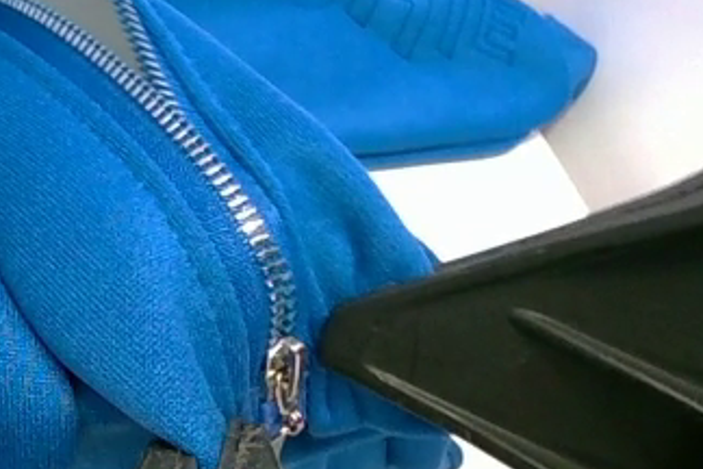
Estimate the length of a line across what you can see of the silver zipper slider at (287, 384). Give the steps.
True size ~ 1.9 cm
Endpoints: (287, 337), (287, 435)
Apparent size = 435 - 337 = 98 px
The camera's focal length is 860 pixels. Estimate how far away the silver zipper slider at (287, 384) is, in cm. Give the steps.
Distance from the camera = focal length * true size / apparent size = 860 * 1.9 / 98 = 16.7 cm
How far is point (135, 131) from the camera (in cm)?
15.1
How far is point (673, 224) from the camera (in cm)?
13.3
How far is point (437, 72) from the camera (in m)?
0.573
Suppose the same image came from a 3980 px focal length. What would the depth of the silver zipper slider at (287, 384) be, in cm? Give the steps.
Distance from the camera = focal length * true size / apparent size = 3980 * 1.9 / 98 = 77.2 cm
